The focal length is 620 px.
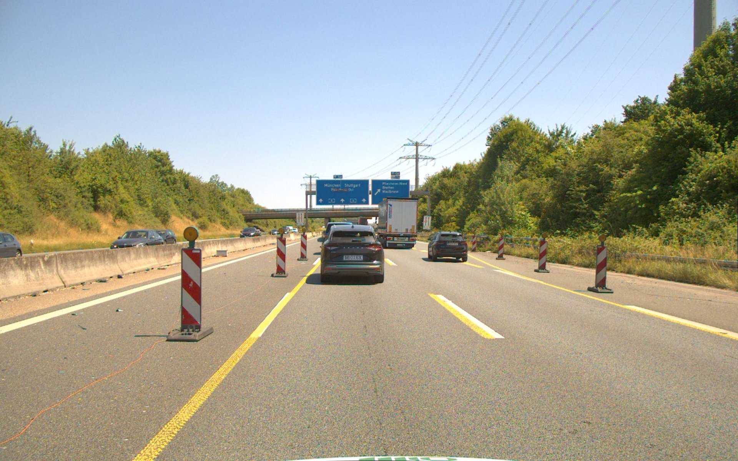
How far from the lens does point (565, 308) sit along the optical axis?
12585 mm

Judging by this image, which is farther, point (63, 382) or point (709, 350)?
point (709, 350)

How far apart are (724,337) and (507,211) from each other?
42366 millimetres

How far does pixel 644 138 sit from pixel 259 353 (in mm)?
37943

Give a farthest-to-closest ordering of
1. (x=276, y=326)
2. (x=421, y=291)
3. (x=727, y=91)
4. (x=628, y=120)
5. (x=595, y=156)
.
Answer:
(x=628, y=120) > (x=595, y=156) > (x=727, y=91) > (x=421, y=291) > (x=276, y=326)

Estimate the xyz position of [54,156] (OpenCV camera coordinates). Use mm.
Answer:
(-37793, -7884, 73231)

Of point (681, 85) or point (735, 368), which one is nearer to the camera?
point (735, 368)

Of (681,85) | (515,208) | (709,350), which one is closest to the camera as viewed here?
(709,350)

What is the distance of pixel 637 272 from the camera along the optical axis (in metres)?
24.3

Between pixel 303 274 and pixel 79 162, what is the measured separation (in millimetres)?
62880

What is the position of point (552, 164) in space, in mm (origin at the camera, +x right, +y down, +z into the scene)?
(15485, -5161, 54272)

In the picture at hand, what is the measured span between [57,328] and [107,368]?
315cm

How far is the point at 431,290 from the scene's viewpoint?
51.8ft

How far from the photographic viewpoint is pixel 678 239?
25615 millimetres

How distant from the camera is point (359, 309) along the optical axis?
38.5ft

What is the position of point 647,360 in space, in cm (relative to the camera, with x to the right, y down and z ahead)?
(332, 156, 759)

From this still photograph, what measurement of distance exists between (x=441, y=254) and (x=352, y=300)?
17424 mm

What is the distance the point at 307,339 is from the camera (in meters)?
8.72

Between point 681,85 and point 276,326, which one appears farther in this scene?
point 681,85

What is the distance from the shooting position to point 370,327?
970 cm

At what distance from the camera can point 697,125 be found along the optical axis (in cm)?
2999

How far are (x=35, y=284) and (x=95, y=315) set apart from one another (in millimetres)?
4098

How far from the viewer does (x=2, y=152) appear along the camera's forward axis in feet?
200
